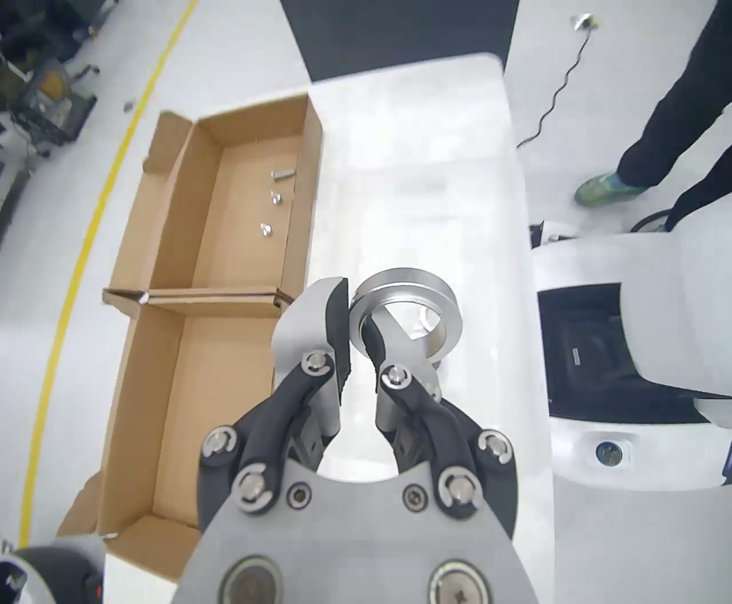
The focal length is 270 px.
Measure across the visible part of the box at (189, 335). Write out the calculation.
Physical span ≈ 65.6 cm
Opposite edges: (120, 557), (261, 105)
Apparent span = sqrt((261 - 120)^2 + (557 - 105)^2) = 473 px
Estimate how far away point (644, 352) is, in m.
0.29
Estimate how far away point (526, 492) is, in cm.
27.3
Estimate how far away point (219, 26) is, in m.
1.93
